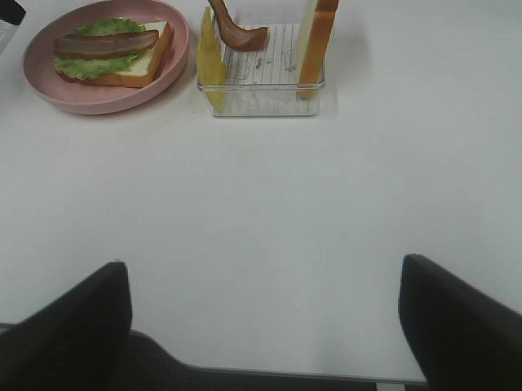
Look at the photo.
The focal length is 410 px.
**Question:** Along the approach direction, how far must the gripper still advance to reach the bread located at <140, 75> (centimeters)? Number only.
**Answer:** 38.1

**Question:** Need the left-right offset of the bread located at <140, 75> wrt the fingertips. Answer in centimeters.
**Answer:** 12.9 to the left

